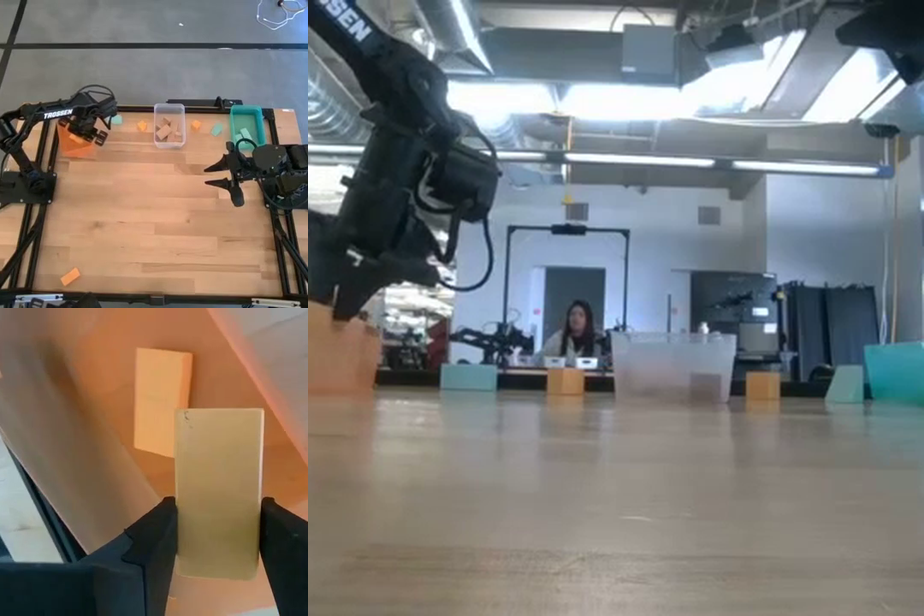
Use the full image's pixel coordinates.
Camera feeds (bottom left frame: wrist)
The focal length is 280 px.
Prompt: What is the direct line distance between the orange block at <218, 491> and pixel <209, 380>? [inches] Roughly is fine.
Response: Roughly 4 inches

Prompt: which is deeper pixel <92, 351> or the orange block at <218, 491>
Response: Pixel <92, 351>

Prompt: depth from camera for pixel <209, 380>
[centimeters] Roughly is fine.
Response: Roughly 16 centimeters

